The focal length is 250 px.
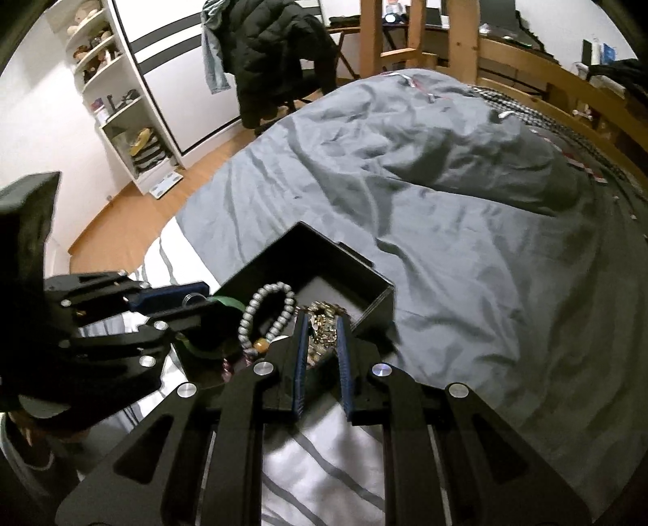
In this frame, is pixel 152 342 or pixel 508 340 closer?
pixel 152 342

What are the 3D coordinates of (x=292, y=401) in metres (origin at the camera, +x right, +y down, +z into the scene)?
(-0.010, 0.043, 0.068)

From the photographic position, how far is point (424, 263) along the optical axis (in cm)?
24.7

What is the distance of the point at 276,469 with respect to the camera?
15.9 centimetres

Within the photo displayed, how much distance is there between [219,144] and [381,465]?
2128mm

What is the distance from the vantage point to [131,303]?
0.409ft

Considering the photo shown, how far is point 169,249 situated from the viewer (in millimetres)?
333

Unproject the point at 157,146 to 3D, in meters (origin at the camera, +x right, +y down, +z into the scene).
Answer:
(-1.331, -0.929, 1.519)

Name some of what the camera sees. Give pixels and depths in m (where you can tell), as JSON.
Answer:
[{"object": "white bead bracelet", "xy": [263, 300]}, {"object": "black jacket", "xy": [276, 53], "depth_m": 0.842}, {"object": "black open box", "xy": [308, 251], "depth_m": 0.262}, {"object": "gold chain bracelet", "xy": [322, 324]}, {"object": "white shelf", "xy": [128, 112]}, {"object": "grey duvet", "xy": [446, 202], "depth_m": 0.276}]

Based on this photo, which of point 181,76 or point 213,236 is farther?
point 181,76

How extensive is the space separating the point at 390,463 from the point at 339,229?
0.892 ft

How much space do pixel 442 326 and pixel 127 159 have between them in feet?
7.252

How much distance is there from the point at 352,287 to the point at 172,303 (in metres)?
0.161

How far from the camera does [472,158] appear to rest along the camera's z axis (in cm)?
25.0

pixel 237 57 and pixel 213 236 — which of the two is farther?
pixel 237 57

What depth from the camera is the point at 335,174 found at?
30.5cm

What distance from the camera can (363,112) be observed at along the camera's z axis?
36.9 centimetres

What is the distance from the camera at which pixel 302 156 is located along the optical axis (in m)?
0.353
